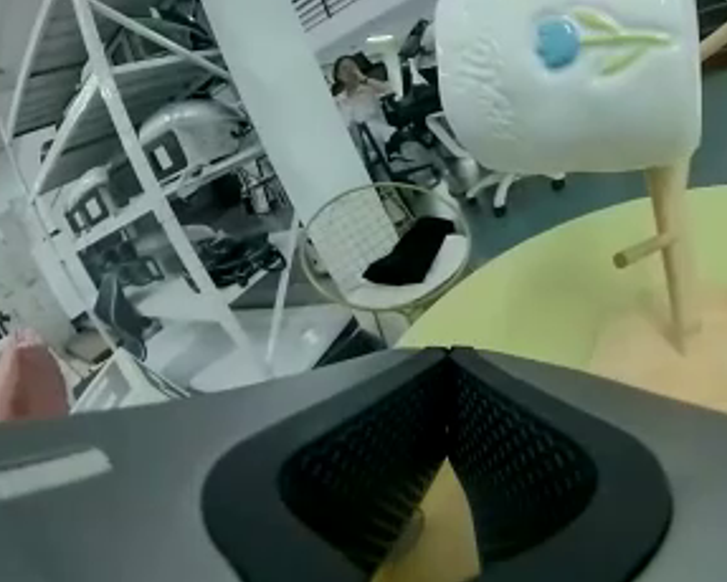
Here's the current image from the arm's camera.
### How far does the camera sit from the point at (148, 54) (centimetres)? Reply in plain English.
In camera coordinates, the point at (148, 54) has a depth of 115 cm.

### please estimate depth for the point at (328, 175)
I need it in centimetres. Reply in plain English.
The point at (328, 175) is at a depth of 146 cm.

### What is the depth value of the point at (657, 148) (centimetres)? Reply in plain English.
The z-distance from the camera to the point at (657, 148) is 10 cm.

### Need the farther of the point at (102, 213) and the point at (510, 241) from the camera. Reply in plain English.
Given the point at (102, 213) and the point at (510, 241), the farther one from the lens is the point at (102, 213).

